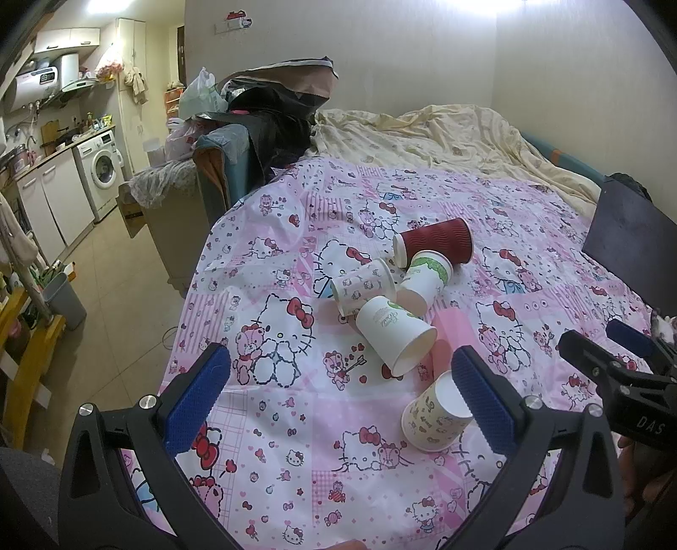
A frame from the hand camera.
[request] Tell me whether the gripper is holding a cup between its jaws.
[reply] No, the jaws are empty.
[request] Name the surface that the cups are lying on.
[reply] A pink Hello Kitty print cover
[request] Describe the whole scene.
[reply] A black gripper with blue pads is open in front of a small pile of paper cups on a pink cartoon-print cover. Behind them are a rumpled cream cloth and a heap of bags and boxes. On the left, a narrow tiled area leads to a kitchen with white cabinets and a washing machine.
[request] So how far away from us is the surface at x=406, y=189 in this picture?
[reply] 27.2in.
